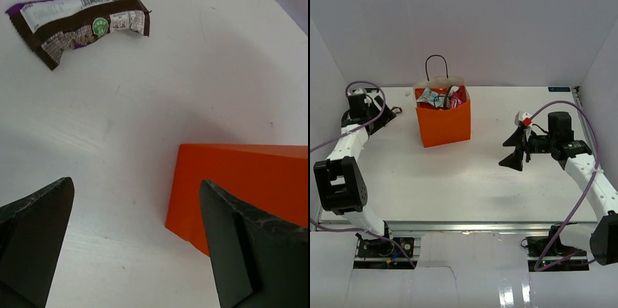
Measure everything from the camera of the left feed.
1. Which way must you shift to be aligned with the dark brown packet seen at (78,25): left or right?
left
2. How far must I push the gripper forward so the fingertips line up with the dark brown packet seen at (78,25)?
~0.160 metres
